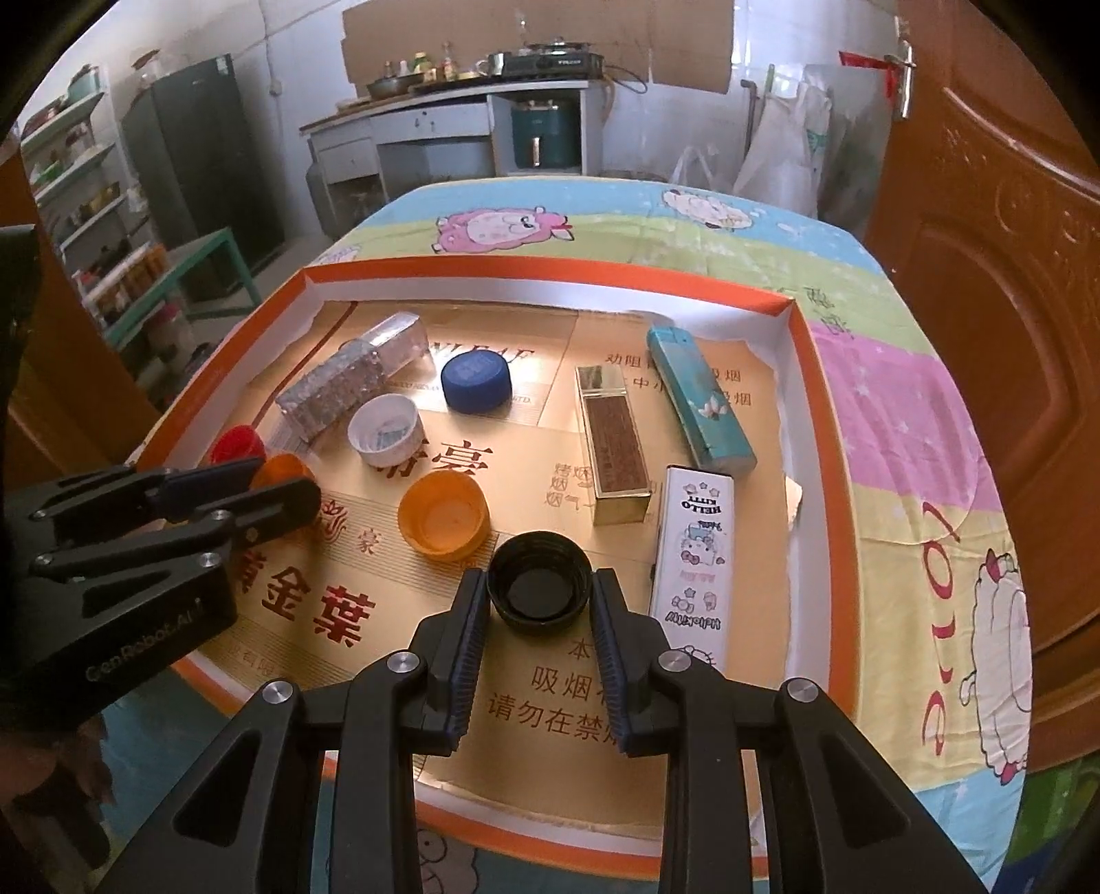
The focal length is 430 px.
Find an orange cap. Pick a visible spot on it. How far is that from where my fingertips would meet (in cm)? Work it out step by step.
Where the fingertips would meet: pixel (545, 588), depth: about 12.9 cm
Orange cap: pixel (441, 514), depth: about 14.2 cm
Forward = object depth - fingertip depth = 14.2 - 12.9 = 1.3 cm
Right of the fingertips: about -3.6 cm
Down from the fingertips: about -2.2 cm
Straight-line distance = sqrt(forward^2 + right^2 + down^2) = sqrt(1.3^2 + (-3.6)^2 + (-2.2)^2) = 4.4 cm
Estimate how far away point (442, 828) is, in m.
0.07
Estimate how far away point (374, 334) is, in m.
0.19
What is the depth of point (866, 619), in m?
0.11
